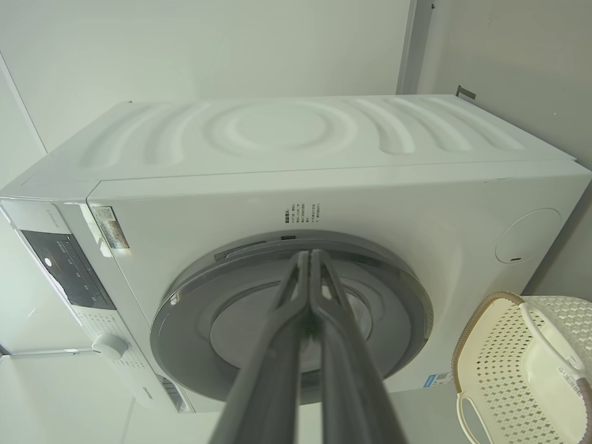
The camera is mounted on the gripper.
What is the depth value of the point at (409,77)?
0.858 meters

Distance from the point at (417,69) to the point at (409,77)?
0.028 meters

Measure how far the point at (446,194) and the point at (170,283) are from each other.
0.397 meters

